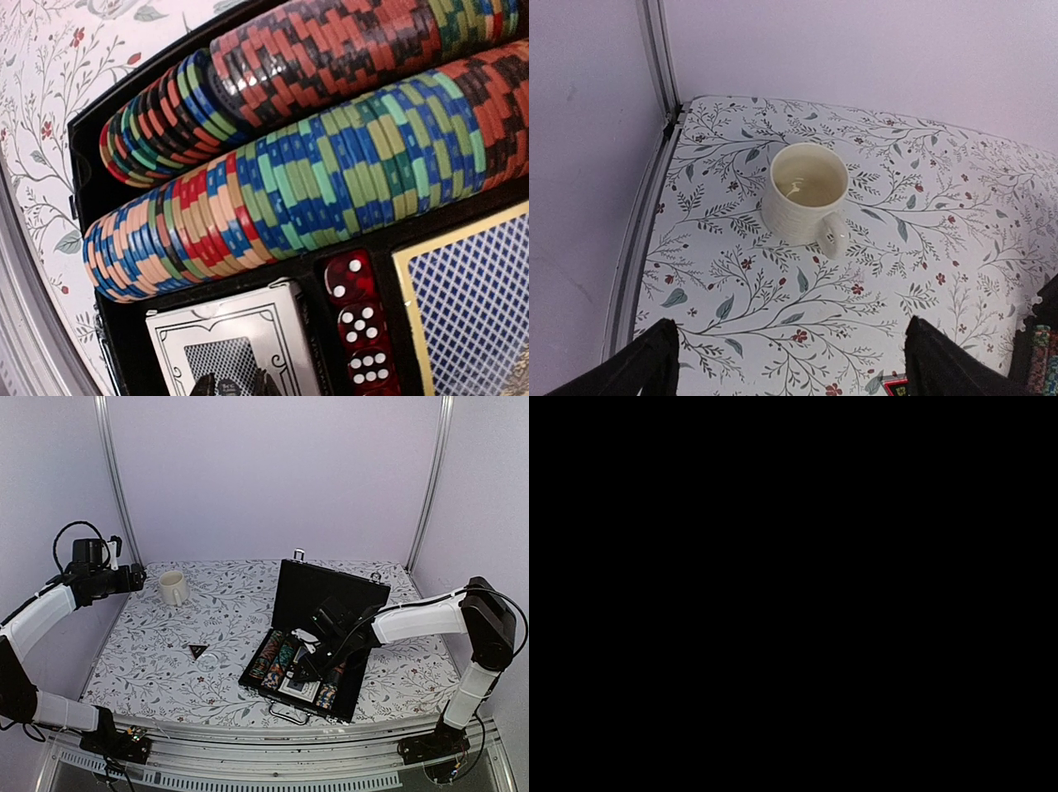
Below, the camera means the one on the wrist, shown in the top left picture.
Only counting the approach direction, the card deck at (238, 361) is forward of the fingertip plane by 1.3 cm.
To be in line with the card deck at (238, 361), the fingertips should slide 0.2 cm to the right.
